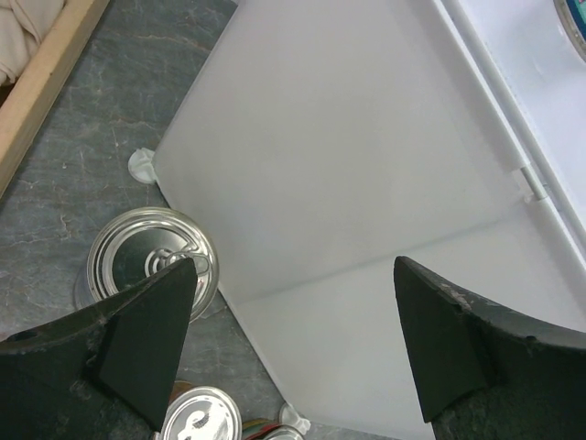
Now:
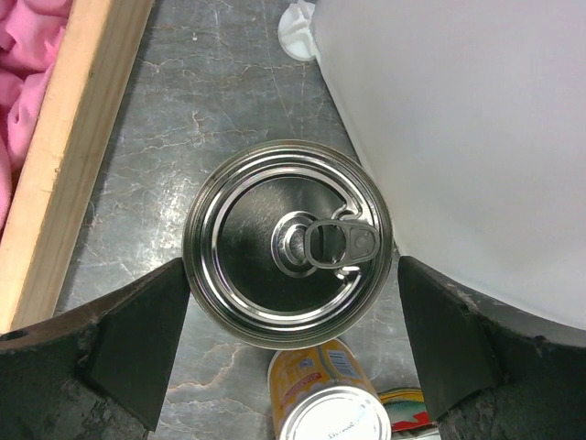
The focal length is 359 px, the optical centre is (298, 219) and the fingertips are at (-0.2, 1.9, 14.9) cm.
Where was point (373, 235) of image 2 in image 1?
[207, 260]
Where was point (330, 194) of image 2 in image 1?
[179, 239]
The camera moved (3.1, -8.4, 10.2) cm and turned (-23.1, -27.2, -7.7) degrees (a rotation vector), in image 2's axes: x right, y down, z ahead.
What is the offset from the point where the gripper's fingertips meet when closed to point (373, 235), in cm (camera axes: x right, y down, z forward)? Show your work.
Same point in image 1: (207, 260)
Lens distortion: small
Without the rotation = (207, 260) rotated by (23.1, 27.2, 7.7) degrees = (388, 109)
Disparity in y = 109 - 235 = -126 px
Pixels from centre = 109 - 219 = -110 px
Depth = (focal length · move down - pixels from centre · move ahead) / disparity = (359 · (-8.4) - (-110) · 10.2) / (-126) = (-3015.6 - (-1122)) / (-126) = -1893.6 / (-126) = 15.0 cm
Right of the camera = (x - centre x) · depth / focal length = (373 - 298) · 15.0 / 359 = 3.1 cm
Down from the camera = (y - centre y) · depth / focal length = (235 - 219) · 15.0 / 359 = 0.7 cm
Offset = (right, down, depth) - fingertips = (3.1, 0.7, 15.0) - (-0.2, 1.9, 14.9) = (3.3, -1.2, 0.1) cm
Between the fingers? maybe
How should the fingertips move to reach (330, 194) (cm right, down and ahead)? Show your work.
Same point in image 1: (179, 239)
Lens distortion: small
Without the rotation = (179, 239) rotated by (23.1, 27.2, 7.7) degrees = (363, 84)
Disparity in y = 84 - 194 = -110 px
Pixels from centre = 84 - 219 = -135 px
Depth = (focal length · move down - pixels from centre · move ahead) / disparity = (359 · (-8.4) - (-135) · 10.2) / (-110) = (-3015.6 - (-1377)) / (-110) = -1638.6 / (-110) = 14.9 cm
Right of the camera = (x - centre x) · depth / focal length = (330 - 298) · 14.9 / 359 = 1.3 cm
Down from the camera = (y - centre y) · depth / focal length = (194 - 219) · 14.9 / 359 = -1.0 cm
Offset = (right, down, depth) - fingertips = (1.3, -1.0, 14.9) - (-0.2, 1.9, 14.9) = (1.5, -2.9, 0.0) cm
Between the fingers? no
